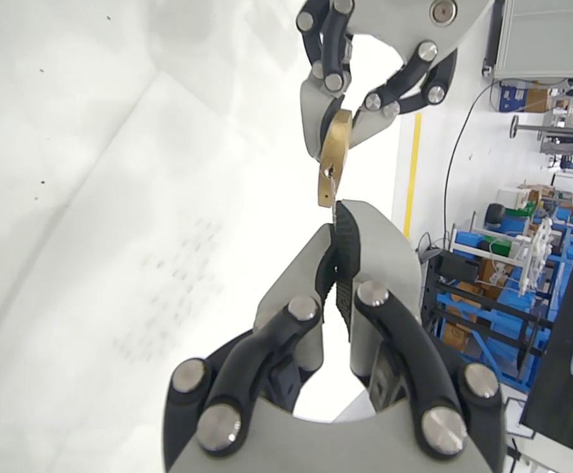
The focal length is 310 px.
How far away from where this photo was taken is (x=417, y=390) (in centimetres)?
6.5

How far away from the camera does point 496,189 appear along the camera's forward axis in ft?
12.392

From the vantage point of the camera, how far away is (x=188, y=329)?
32.7 cm

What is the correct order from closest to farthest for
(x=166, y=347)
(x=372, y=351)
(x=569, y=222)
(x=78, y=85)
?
(x=372, y=351) → (x=78, y=85) → (x=166, y=347) → (x=569, y=222)

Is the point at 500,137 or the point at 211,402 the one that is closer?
the point at 211,402

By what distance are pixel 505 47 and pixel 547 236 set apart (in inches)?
71.50

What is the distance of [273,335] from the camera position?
3.21 inches

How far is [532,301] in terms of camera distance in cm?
258.5

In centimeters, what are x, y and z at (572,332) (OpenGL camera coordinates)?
(182.1, -62.6, -165.6)

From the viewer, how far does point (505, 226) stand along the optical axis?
12.421 feet

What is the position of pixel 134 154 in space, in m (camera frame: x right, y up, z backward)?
(-0.120, 0.065, -0.250)

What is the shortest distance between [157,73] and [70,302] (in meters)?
0.194

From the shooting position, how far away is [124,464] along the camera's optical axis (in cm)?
32.1

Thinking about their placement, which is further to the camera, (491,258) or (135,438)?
(491,258)

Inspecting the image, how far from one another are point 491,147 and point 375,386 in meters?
4.003

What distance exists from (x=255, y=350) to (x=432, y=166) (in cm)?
249.0

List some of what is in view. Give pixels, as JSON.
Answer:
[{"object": "key", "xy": [333, 208]}, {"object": "brass lock", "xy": [333, 161]}]

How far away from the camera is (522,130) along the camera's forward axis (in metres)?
4.054
